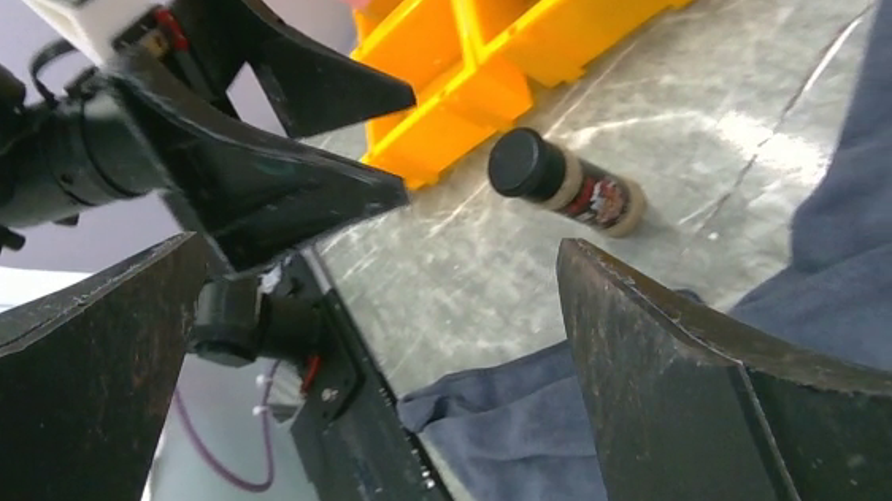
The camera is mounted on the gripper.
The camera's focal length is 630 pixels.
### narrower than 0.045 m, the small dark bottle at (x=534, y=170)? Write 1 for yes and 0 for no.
1

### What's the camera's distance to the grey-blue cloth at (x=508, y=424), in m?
0.406 m

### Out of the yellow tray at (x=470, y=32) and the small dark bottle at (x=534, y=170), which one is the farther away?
the yellow tray

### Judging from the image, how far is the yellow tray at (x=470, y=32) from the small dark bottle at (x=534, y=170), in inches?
6.2 in

